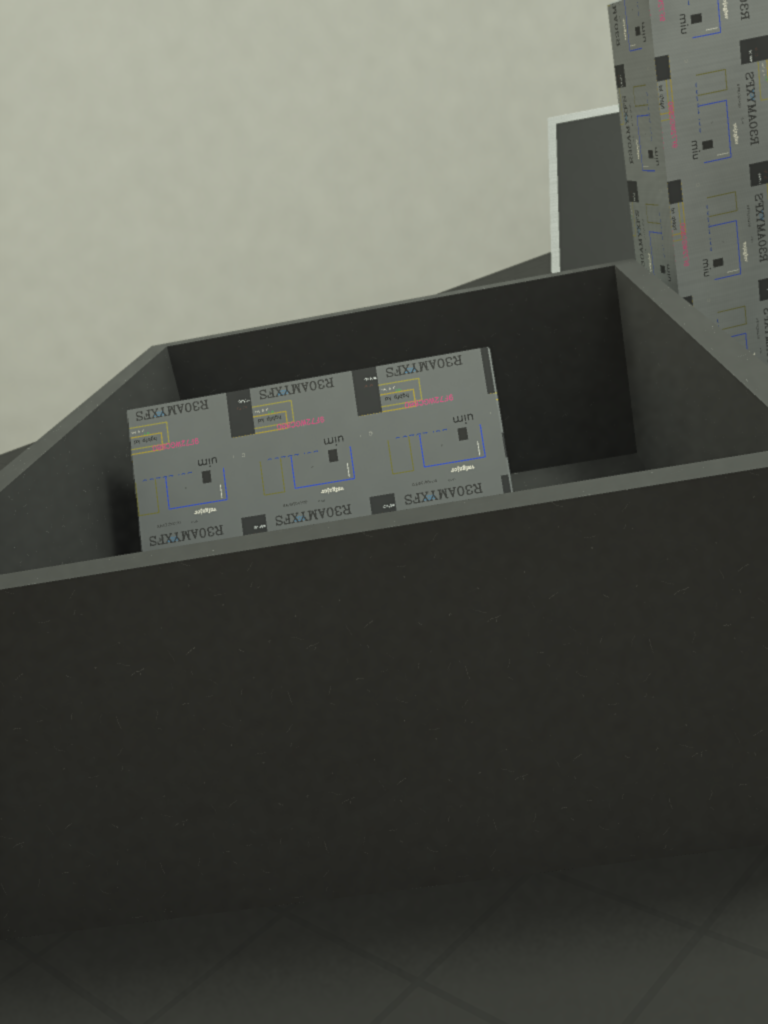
Relative to the camera, the spot at pixel (204, 869) sits at a depth of 356 mm.
In the comparison between the box located at (318, 450) and the spot at pixel (557, 637), the closer to the camera is the spot at pixel (557, 637).
In this image, the depth of the spot at pixel (208, 349) is roughly 694 mm.
Depth comparison of the spot at pixel (674, 587) and the spot at pixel (491, 0): the farther is the spot at pixel (491, 0).
